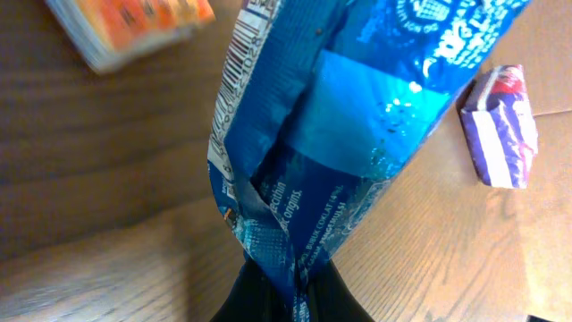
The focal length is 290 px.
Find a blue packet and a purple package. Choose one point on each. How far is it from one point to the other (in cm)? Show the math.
Blue packet: pixel (349, 71), depth ≈ 5.3 cm
Purple package: pixel (497, 119), depth ≈ 36.0 cm
Gap across the image ≈ 25.9 cm
Depth gap = 36.0 − 5.3 = 30.7 cm
Total distance = √(gap across the image² + depth gap²) = √(25.9² + 30.7²) = 40.2 cm
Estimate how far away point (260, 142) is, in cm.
6.7
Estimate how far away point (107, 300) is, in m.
0.118
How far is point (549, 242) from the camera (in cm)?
53.9
